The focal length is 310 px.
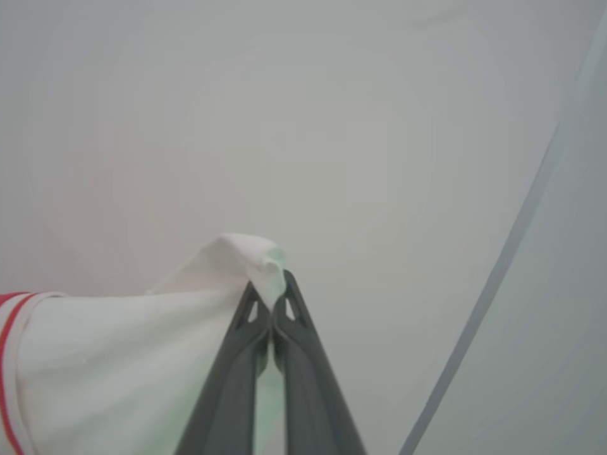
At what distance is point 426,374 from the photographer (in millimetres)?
407

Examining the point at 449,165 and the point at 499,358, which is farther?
the point at 499,358

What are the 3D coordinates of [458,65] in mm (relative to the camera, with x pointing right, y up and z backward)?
(155, 164, -333)

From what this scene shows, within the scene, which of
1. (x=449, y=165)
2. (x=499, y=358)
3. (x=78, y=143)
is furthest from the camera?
(x=499, y=358)

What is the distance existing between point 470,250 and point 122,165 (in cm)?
40.0

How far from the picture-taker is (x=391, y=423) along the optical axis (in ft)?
1.357

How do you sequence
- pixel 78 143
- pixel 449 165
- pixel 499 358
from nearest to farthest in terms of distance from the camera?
pixel 78 143 < pixel 449 165 < pixel 499 358

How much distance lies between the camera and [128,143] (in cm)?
30.5

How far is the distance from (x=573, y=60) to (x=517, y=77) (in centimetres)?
11.2

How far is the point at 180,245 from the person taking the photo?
33.3cm

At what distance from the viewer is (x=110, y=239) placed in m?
0.322

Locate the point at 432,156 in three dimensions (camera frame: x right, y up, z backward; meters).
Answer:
(0.136, 0.076, -0.353)

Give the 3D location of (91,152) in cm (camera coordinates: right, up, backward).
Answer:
(-22.1, 7.9, -30.2)

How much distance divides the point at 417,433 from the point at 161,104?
0.515 m

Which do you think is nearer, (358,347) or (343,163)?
(343,163)

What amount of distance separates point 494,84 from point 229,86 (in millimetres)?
275

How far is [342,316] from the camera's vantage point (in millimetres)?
372

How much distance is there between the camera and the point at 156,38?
293 mm

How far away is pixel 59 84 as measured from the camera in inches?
11.14

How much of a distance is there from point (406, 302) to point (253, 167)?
0.760 feet

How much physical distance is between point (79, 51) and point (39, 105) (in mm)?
70

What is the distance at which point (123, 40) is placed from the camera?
287 mm
